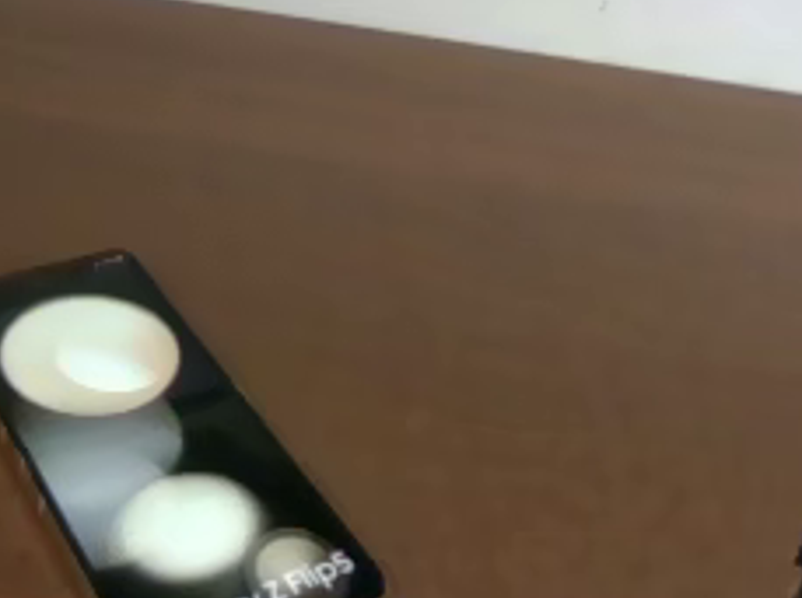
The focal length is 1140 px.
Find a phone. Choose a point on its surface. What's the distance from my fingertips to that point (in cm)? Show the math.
Where the fingertips would meet: pixel (284, 559), depth: about 9.5 cm
Phone: pixel (218, 554), depth: about 30.3 cm
Ahead = object depth - fingertip depth = 30.3 - 9.5 = 20.8 cm
Right of the fingertips: about -2.0 cm
Down from the fingertips: about 7.2 cm
Distance = sqrt(ahead^2 + right^2 + down^2) = sqrt(20.8^2 + (-2.0)^2 + 7.2^2) = 22.1 cm
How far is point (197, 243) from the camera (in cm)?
43.2
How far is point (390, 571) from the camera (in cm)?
31.1
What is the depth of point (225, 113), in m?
0.522
